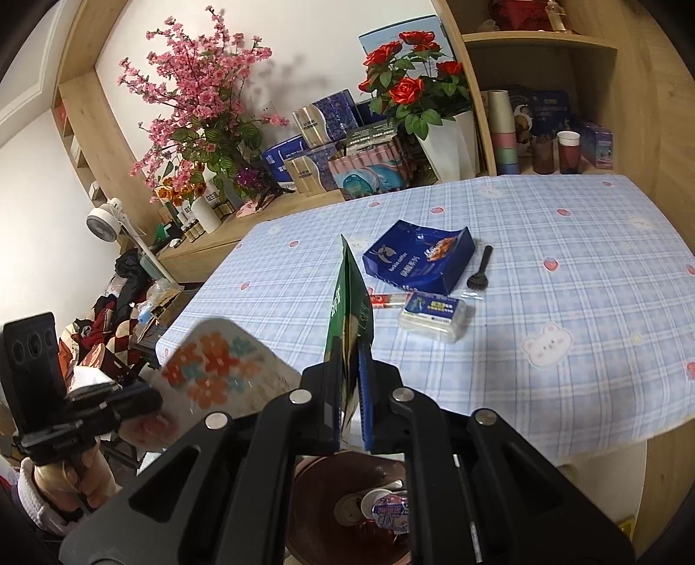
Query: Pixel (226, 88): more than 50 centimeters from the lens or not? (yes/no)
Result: Yes.
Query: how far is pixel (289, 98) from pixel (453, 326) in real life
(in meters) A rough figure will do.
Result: Roughly 1.10 meters.
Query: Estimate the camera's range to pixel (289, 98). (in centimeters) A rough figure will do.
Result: Roughly 92 centimeters.
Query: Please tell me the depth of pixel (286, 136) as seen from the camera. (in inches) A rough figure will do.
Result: Roughly 42 inches.
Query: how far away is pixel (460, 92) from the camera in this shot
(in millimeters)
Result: Roughly 468 millimeters.
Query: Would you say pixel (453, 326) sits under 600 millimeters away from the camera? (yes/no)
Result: Yes.
